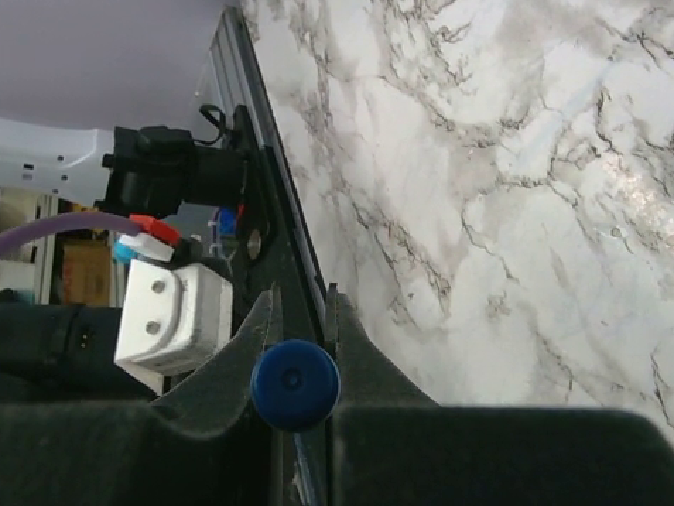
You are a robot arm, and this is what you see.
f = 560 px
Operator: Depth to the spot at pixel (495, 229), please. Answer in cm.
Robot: About 29.0 cm from the camera.
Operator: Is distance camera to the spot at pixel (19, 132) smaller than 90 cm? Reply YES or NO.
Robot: YES
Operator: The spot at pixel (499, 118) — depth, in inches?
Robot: That's 11.5 in.
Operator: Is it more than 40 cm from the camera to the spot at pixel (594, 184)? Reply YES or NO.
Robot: NO
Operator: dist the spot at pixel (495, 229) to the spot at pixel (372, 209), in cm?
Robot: My estimate is 11.9 cm.
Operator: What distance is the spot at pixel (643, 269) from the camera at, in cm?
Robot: Somewhere near 22.0 cm.
